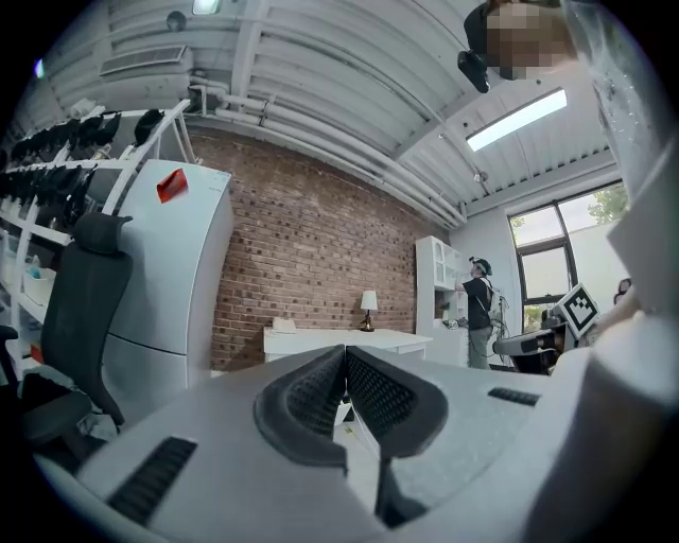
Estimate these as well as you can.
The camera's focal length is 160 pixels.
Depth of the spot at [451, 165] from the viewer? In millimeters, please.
1797 mm
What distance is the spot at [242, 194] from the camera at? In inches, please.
46.1 in
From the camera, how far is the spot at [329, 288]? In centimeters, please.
144.2 cm
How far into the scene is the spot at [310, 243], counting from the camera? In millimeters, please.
1418 mm
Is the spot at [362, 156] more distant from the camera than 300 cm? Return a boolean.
False
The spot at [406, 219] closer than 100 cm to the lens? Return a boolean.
False
